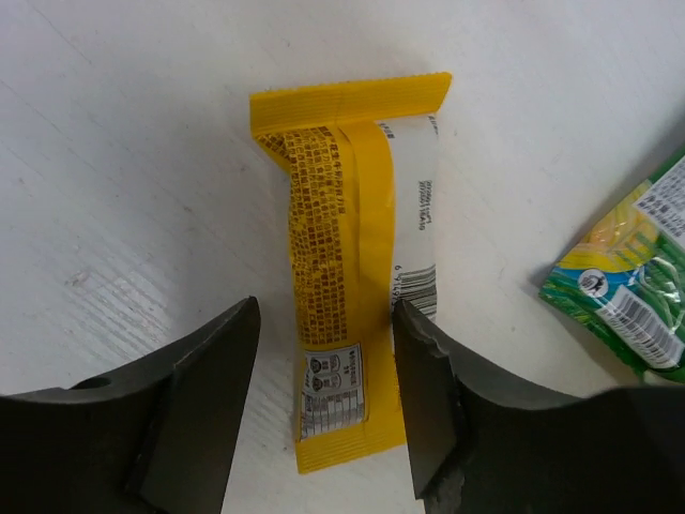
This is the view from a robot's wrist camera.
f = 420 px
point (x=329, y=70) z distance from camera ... 14.1 centimetres
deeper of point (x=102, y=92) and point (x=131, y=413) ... Point (x=102, y=92)
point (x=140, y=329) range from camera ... 14.1 centimetres
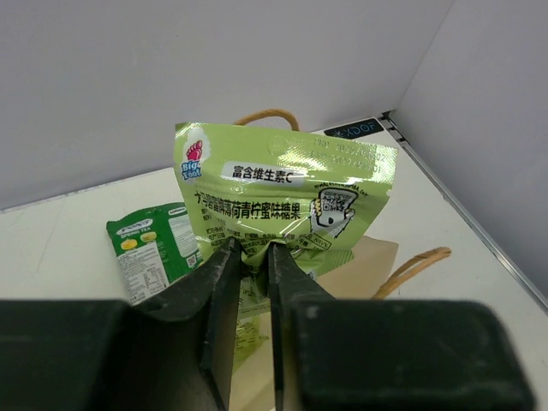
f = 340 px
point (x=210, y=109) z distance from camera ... 45.1 centimetres
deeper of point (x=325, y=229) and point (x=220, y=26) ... Point (x=220, y=26)
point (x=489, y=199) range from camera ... 51.2 centimetres
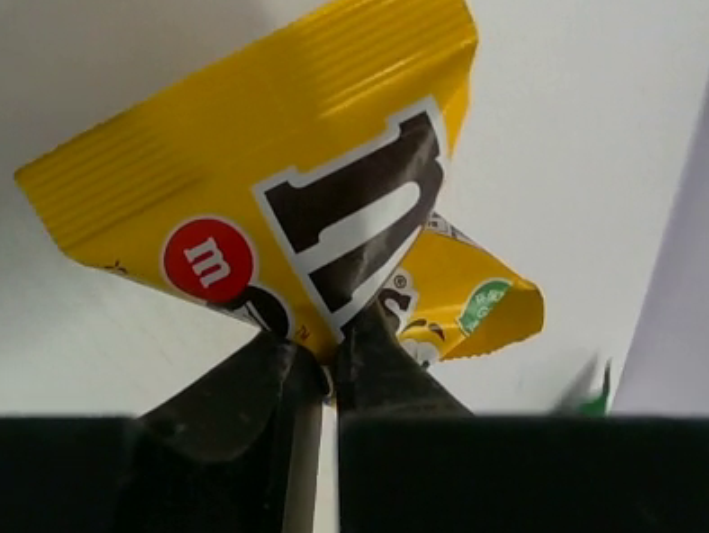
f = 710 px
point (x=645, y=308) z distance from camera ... 62.4 centimetres
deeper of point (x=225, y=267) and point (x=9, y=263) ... Point (x=9, y=263)
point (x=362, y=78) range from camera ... 9.2 centimetres
